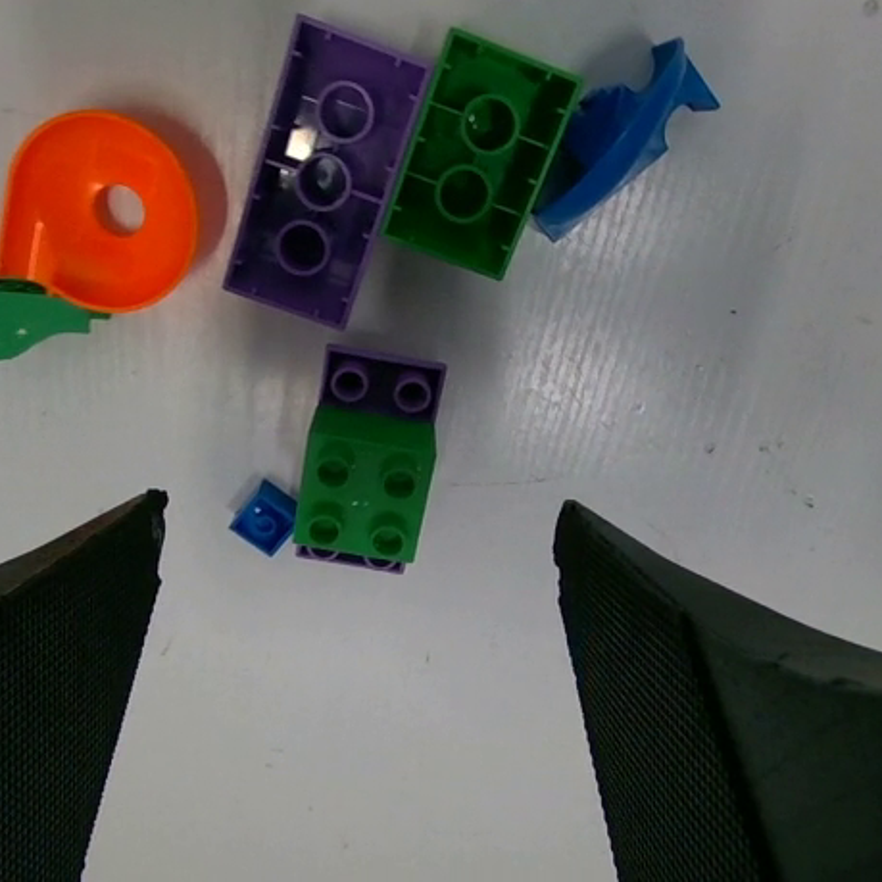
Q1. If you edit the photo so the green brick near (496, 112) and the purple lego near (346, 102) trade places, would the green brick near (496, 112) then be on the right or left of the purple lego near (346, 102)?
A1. left

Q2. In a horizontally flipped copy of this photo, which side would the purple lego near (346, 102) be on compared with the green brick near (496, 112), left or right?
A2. right

